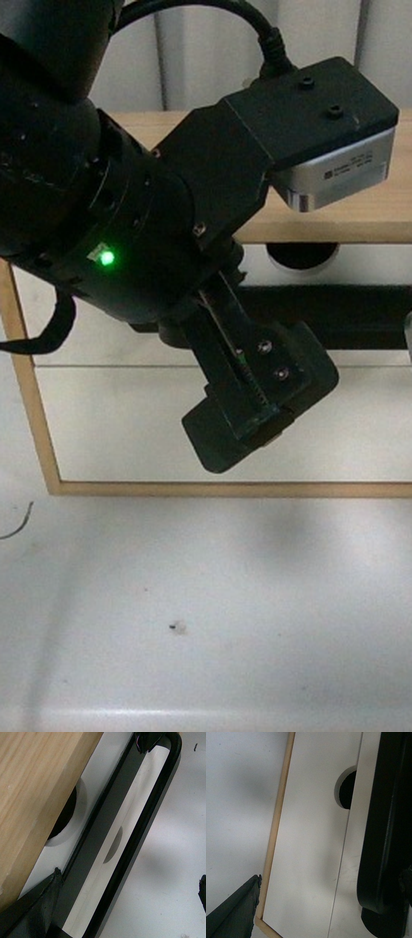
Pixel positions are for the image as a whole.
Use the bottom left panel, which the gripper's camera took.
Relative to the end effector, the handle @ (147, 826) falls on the right.
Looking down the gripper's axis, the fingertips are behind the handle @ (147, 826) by 2.2cm.
